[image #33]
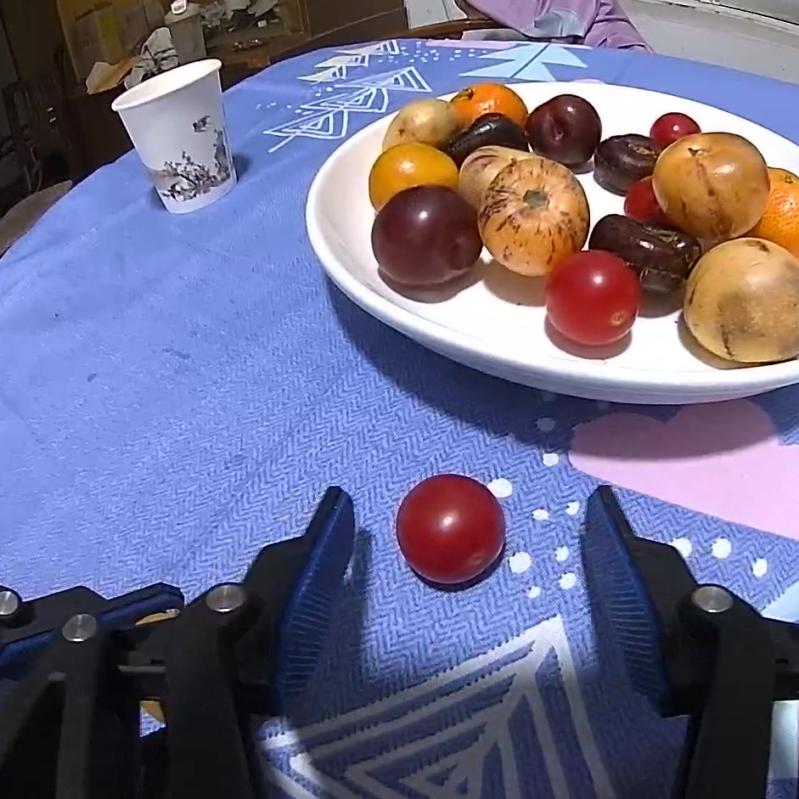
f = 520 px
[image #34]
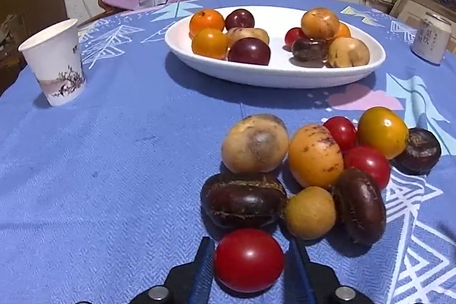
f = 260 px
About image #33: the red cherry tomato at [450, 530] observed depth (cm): 11.7
